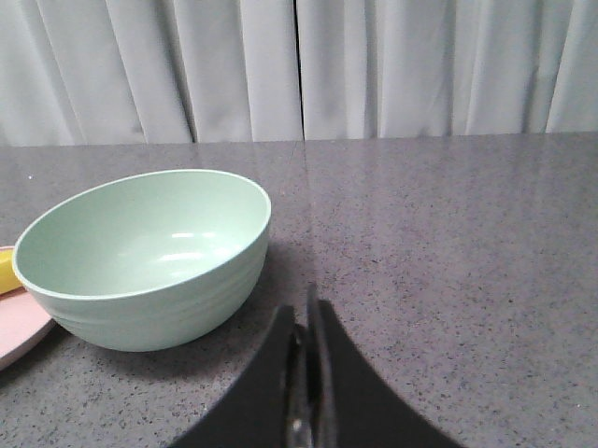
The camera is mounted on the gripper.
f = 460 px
The distance from the fingertips to the bowl located at [141, 257] is 38 centimetres.
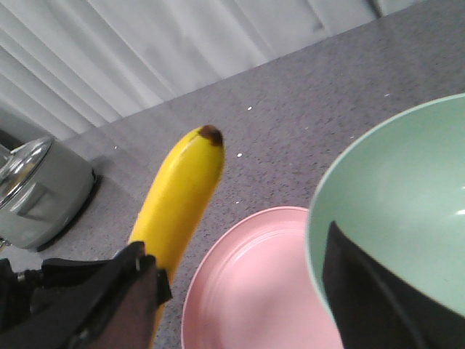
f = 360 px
The distance from the fingertips to the plate located at [269, 290] is 27 centimetres.
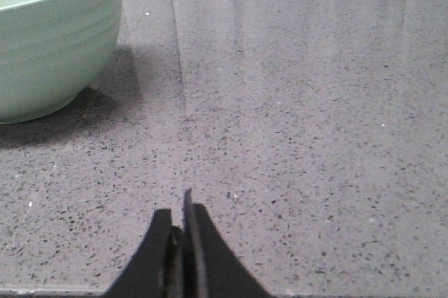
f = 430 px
The distance from the fingertips to the bowl located at [5, 38] is 19 centimetres.
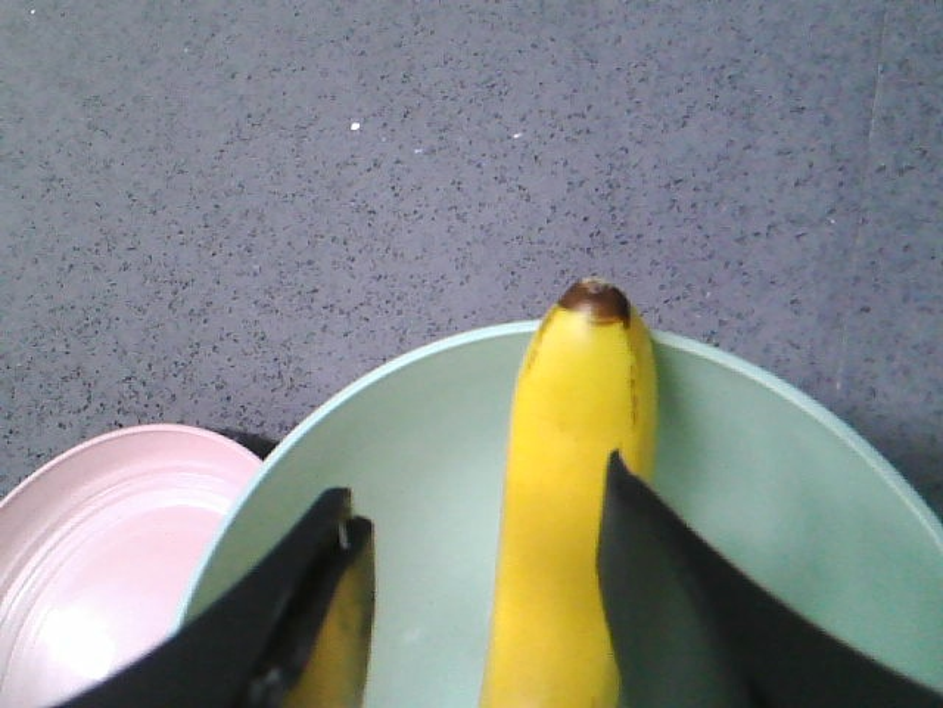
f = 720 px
The distance from the fingertips to the banana located at [576, 474] is 7 centimetres.
